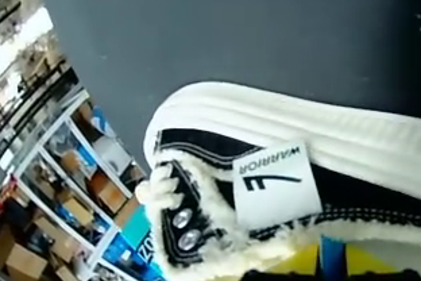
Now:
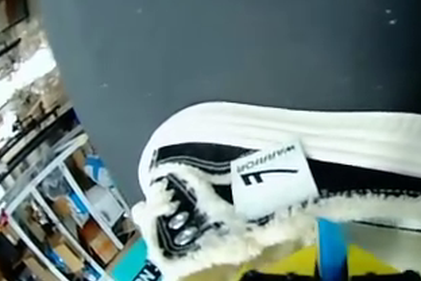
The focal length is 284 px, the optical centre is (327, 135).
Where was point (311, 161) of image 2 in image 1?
[315, 168]
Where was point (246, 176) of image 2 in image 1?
[248, 179]
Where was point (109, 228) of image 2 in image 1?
[117, 178]
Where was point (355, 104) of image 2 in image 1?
[367, 102]
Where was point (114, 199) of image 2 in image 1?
[121, 148]
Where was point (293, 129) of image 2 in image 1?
[299, 125]
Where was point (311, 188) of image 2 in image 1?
[314, 201]
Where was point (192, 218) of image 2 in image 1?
[195, 218]
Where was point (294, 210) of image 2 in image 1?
[296, 227]
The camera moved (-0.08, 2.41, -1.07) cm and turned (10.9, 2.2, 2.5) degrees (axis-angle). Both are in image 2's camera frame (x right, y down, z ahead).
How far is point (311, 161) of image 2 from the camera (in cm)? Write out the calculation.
Match in image 1: (315, 168)
Lens distortion: small
Without the rotation = (315, 168) rotated by (-10.9, -2.2, -2.5) degrees = (306, 226)
Disparity in y = 226 − 161 = 65 px
Pixels from centre = 226 − 135 = 91 px
Depth = (focal length × move down − pixels from centre × move ahead) / disparity = (284 × 2.41 − 91 × (-1.07)) / 65 = (684.44 − (-97.37)) / 65 = 781.81 / 65 = 12.0 cm
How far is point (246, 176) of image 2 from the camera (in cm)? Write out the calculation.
Match in image 1: (248, 179)
Lens distortion: small
Without the rotation = (248, 179) rotated by (-10.9, -2.2, -2.5) degrees = (235, 242)
Disparity in y = 242 − 176 = 66 px
Pixels from centre = 242 − 135 = 107 px
Depth = (focal length × move down − pixels from centre × move ahead) / disparity = (284 × 2.41 − 107 × (-1.07)) / 66 = (684.44 − (-114.49)) / 66 = 798.93 / 66 = 12.1 cm
